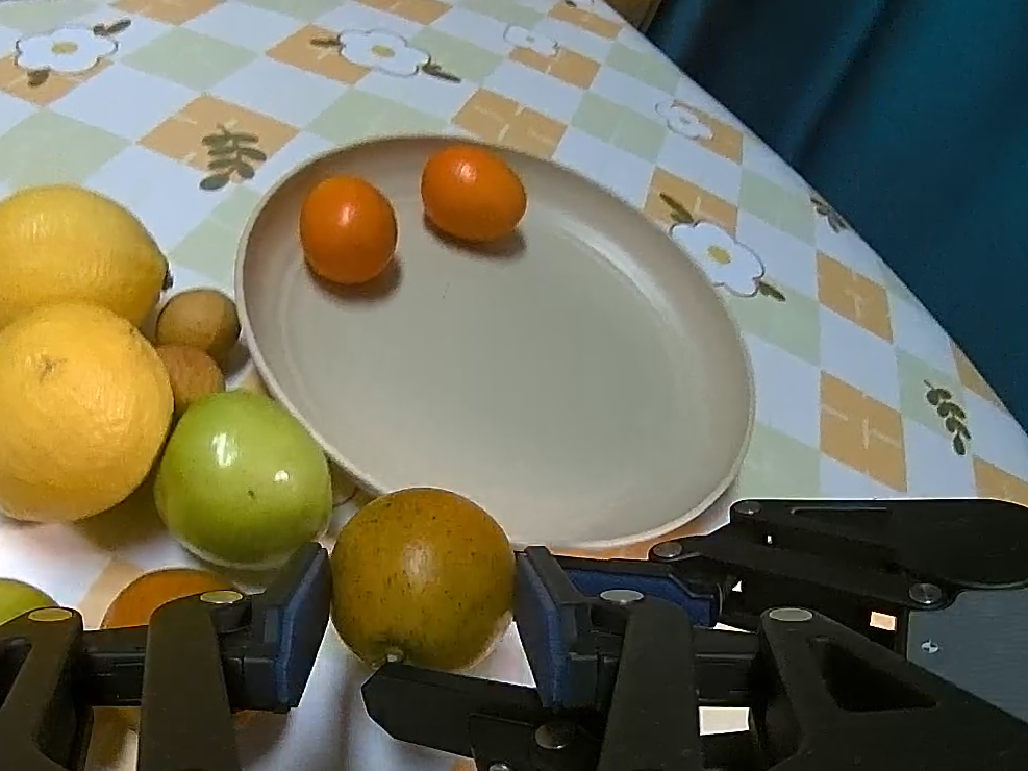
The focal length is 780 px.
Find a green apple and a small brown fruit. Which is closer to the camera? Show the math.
Green apple: pixel (242, 486), depth ≈ 18.8 cm
Small brown fruit: pixel (202, 317), depth ≈ 23.7 cm
Compare the depths: 18.8 < 23.7
Closer: green apple
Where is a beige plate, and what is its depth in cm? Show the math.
Position in the image: (567, 377)
Endpoints: (241, 244), (749, 432)
Size in the image = √((749 - 241)² + (432 - 244)²) = 542 px
Real size ≈ 19.2 cm
Distance from the camera = focal length · real size / size in the image = 780 · 19.2 / 542 = 27.6 cm
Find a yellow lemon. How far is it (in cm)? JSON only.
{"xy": [63, 411], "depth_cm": 16.9}
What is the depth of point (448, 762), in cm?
19.2
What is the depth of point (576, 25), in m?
0.533
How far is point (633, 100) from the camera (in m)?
0.471
